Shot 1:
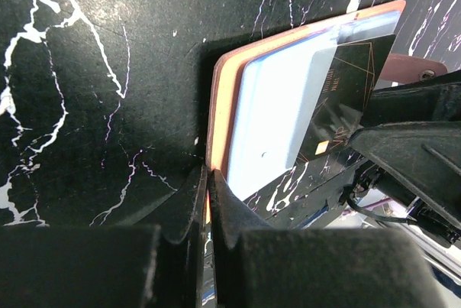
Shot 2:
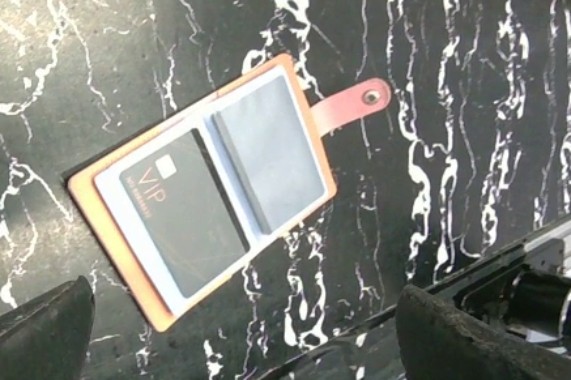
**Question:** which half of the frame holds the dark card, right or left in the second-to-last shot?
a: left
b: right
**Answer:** b

